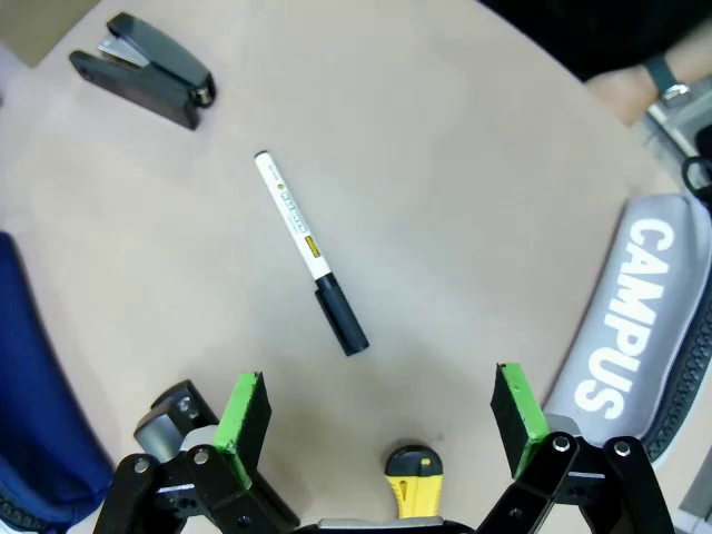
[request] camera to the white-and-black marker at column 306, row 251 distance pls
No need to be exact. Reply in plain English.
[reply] Maybe 9 inches.
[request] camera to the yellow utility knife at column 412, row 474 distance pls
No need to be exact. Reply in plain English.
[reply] Maybe 9 inches.
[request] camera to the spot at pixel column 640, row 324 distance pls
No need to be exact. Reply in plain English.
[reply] Maybe 9 inches.
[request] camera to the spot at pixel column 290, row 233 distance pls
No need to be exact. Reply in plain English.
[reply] Maybe 10 inches.
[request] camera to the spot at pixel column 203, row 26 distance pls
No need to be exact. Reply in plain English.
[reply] Maybe 10 inches.
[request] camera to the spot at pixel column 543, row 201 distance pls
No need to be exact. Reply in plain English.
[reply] Maybe 11 inches.
